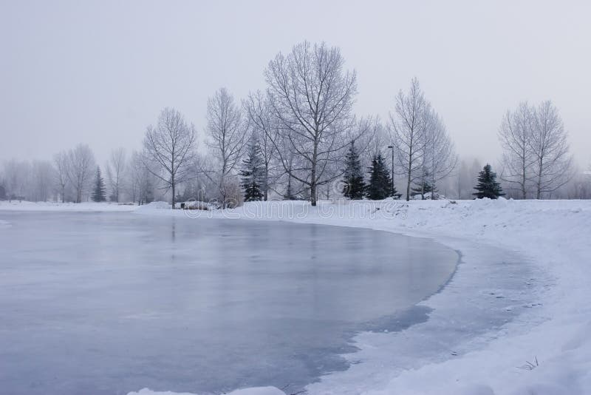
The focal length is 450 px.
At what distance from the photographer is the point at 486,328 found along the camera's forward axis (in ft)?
15.9

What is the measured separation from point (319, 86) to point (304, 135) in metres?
3.48

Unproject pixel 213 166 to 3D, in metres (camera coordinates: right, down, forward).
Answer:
(-10.18, -3.91, 56.19)

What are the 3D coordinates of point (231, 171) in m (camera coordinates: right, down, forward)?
(-6.50, -2.67, 45.84)

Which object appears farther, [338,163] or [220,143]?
[220,143]

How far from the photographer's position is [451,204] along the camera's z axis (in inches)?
885

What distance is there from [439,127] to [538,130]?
8.36 meters

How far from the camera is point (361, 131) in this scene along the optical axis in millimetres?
34688

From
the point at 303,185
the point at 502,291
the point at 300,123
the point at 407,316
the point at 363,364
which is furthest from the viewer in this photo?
the point at 303,185

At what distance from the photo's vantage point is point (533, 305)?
5.85 m

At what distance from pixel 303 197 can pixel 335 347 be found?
40042 millimetres

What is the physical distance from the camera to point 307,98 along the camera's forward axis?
30.4 metres

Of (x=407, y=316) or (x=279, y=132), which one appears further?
(x=279, y=132)

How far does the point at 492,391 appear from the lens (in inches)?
108

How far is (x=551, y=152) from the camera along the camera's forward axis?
38.5 m

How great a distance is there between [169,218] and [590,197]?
58214 mm

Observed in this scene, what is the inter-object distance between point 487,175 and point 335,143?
61.5ft

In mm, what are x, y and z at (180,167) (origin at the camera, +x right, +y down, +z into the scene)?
(-11726, -3054, 46000)

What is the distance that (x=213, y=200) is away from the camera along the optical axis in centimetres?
4088

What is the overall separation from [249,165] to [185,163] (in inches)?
281

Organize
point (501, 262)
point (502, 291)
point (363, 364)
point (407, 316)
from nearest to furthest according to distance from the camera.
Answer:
1. point (363, 364)
2. point (407, 316)
3. point (502, 291)
4. point (501, 262)

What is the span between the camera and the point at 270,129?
3306cm

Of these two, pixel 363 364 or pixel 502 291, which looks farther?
pixel 502 291
